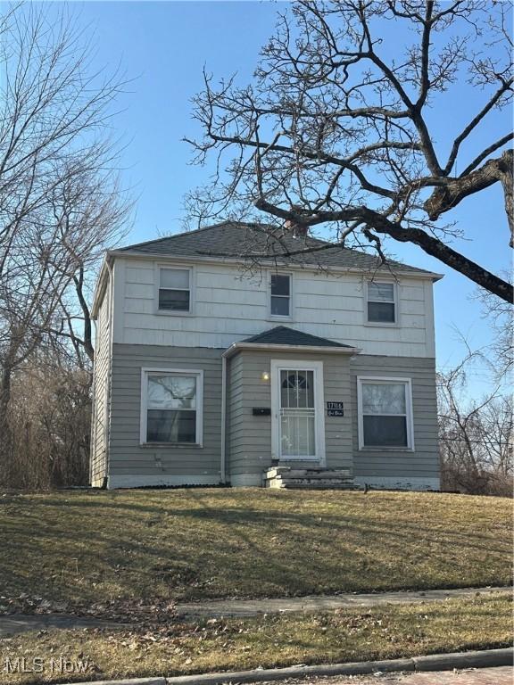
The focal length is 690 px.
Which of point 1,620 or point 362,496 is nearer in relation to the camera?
point 1,620

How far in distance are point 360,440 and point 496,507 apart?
189 inches

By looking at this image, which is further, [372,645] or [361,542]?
[361,542]

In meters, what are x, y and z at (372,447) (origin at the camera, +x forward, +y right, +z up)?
(17.00, 2.86, -2.60)

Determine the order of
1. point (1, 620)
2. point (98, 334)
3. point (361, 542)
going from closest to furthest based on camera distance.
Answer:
point (1, 620), point (361, 542), point (98, 334)

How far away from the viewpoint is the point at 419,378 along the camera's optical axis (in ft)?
58.4

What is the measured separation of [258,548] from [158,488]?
257 inches

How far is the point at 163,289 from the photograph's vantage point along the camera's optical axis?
1683 centimetres

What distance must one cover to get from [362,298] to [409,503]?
22.3ft

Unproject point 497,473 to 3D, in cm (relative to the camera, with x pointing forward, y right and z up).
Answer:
(2816, 986, -536)

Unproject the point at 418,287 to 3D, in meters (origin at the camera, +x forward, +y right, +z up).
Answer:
(18.39, 4.34, 1.47)

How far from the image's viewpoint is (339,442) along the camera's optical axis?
1567 centimetres

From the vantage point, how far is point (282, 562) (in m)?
9.16

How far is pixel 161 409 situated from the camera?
16.3 m

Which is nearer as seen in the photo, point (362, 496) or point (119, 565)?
point (119, 565)

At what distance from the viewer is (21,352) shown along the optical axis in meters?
14.8

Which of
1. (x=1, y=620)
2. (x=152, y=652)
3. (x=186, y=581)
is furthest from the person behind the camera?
(x=186, y=581)

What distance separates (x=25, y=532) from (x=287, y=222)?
19.3 feet

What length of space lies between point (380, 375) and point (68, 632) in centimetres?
1226

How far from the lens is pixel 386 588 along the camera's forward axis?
8.62 metres

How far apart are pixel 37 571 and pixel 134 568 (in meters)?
1.17

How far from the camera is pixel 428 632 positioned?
6.50m

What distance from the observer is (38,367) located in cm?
1950
